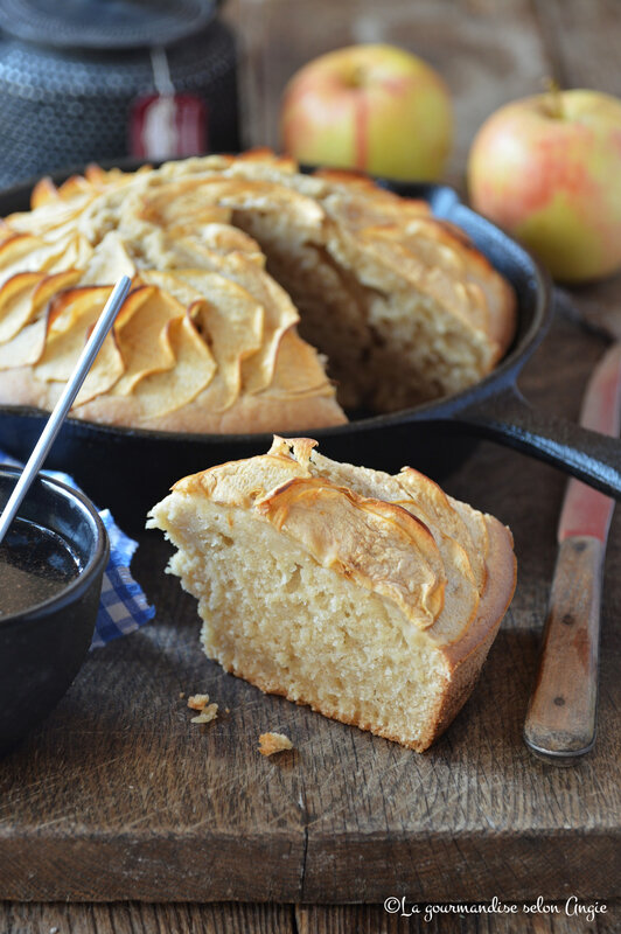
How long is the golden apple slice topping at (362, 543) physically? Approx. 0.053 metres.
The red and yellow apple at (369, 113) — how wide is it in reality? Approx. 0.076 metres.
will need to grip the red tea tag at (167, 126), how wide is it Approx. 0.027 metres.
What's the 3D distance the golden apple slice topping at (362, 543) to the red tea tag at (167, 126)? Approx. 0.313 metres.
